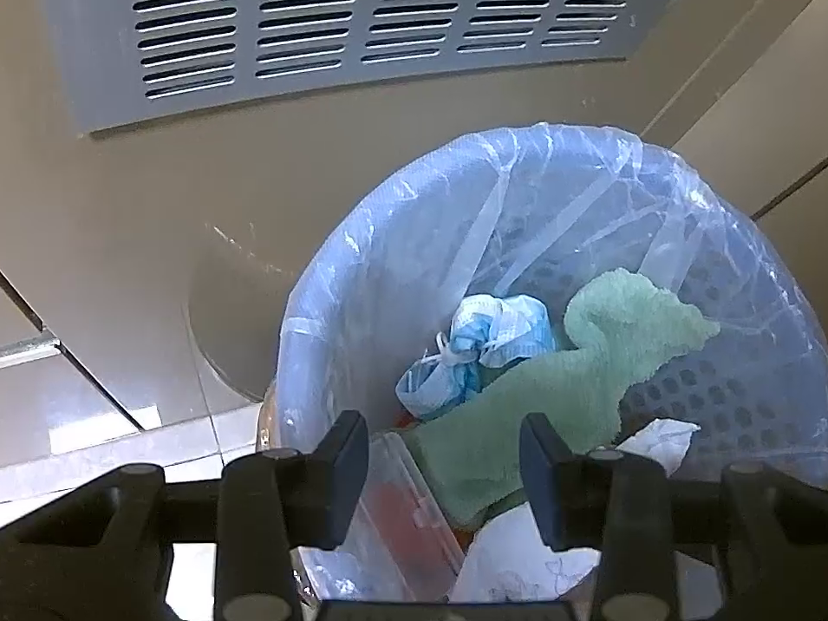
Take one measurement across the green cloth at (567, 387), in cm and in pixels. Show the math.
Physical span ≈ 16.1 cm
Endpoints: (435, 496), (676, 299)
Span in pixels = √((676 - 435)² + (496 - 299)²) = 311 px
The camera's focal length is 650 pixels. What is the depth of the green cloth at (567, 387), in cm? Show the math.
Distance = focal length · physical span / span in pixels = 650 · 16.1 / 311 = 33.6 cm
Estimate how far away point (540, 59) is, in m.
0.25
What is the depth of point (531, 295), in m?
0.35
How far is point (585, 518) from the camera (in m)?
0.10
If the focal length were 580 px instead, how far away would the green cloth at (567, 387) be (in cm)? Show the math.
Distance = focal length · physical span / span in pixels = 580 · 16.1 / 311 = 30.0 cm
